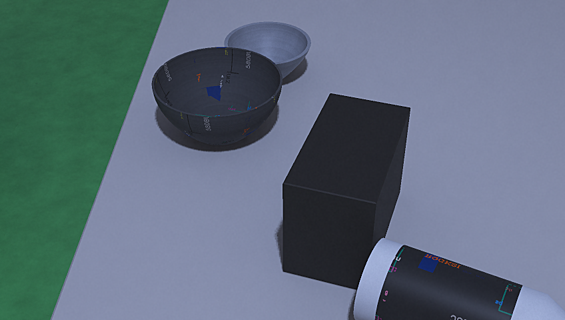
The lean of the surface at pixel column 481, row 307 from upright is 63°.
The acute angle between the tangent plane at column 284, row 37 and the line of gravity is 31°.
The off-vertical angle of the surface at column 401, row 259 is 89°.
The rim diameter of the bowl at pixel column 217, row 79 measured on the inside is 112 mm.
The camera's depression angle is 38°.
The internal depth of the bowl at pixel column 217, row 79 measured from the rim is 47 mm.
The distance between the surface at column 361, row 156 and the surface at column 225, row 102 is 229 mm.
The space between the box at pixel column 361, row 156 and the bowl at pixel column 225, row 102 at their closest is 61 mm.
